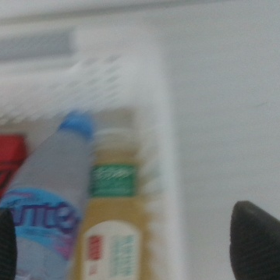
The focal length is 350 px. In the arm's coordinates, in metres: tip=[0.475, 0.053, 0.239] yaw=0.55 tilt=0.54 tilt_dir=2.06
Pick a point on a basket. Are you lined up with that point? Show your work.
Basket: at (60, 81)
Spot straight below the gripper: (111, 215)
Offset right in the picture ≈ -0.036 m
Offset up in the picture ≈ 0.098 m
Picture right, in the arm's axes = (cos(yaw), sin(yaw)) = (cos(0.55), sin(0.55)) = (0.853, 0.523)
Picture up, in the arm's axes = (-sin(yaw), cos(yaw)) = (-0.523, 0.853)
Move = offset right · picture right + offset up · picture up = -0.036 · (0.853, 0.523) + 0.098 · (-0.523, 0.853) = (-0.082, 0.065) m
Target = tip + move = (0.475, 0.053) + (-0.082, 0.065) = (0.393, 0.118) m
Length of the move = √((-0.082)² + 0.065²) = 0.105 m
Lined up (within 0.02 m)? 0.105 ≥ 0.02, so no
